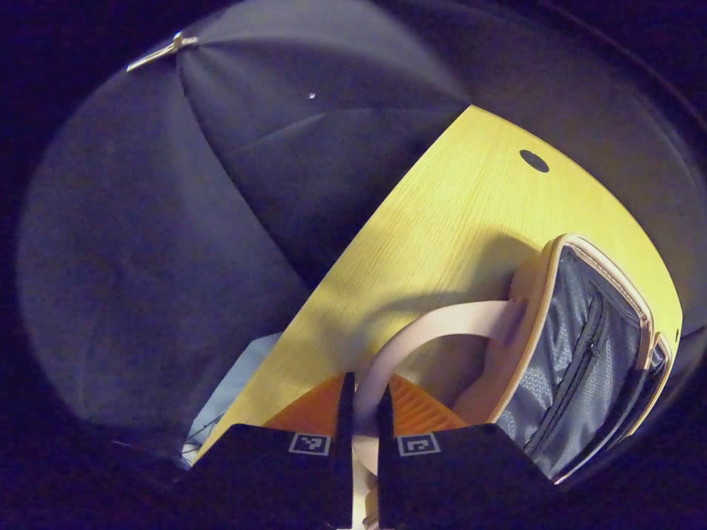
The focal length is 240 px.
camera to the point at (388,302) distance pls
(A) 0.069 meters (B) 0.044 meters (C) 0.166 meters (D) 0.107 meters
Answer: C
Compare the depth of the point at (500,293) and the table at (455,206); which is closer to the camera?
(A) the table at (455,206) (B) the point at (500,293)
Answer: B
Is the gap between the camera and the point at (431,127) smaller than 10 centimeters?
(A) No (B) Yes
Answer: A
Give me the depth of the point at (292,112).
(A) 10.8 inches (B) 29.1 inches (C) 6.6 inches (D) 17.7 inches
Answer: A
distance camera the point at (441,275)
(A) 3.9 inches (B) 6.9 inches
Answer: B
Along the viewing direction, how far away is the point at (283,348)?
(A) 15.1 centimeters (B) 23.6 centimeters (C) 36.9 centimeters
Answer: A
